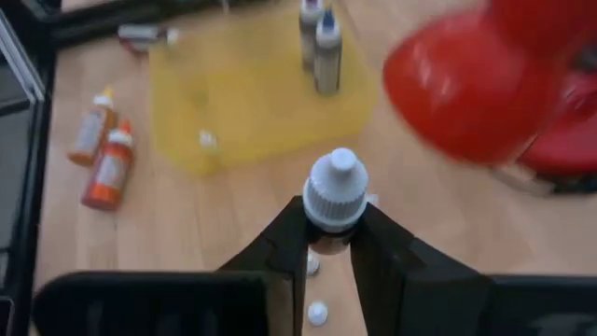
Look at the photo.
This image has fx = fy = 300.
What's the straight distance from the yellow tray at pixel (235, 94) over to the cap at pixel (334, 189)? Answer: 387 millimetres or so.
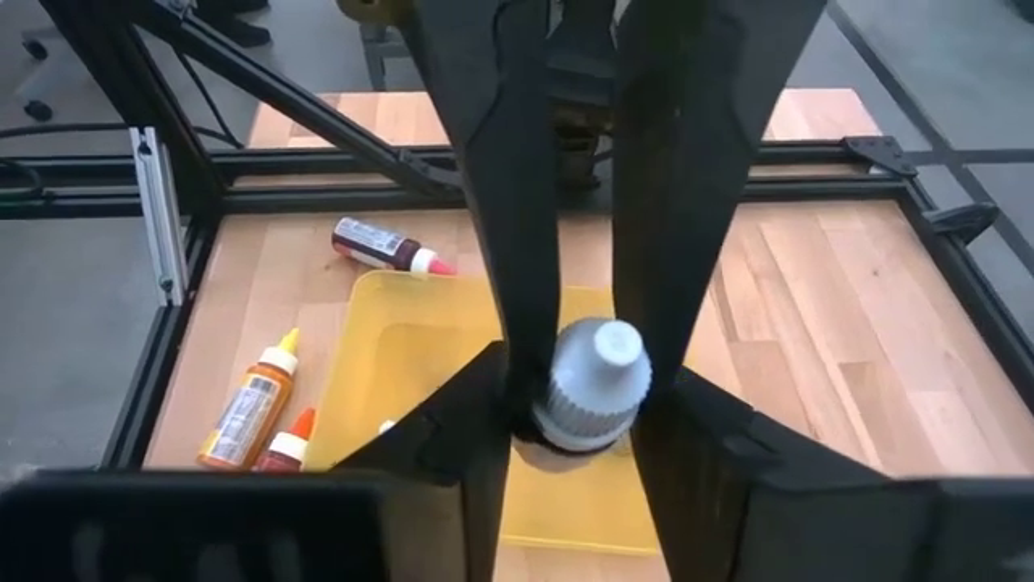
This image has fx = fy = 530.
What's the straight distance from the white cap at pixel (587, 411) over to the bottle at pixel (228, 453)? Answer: 368 millimetres or so.
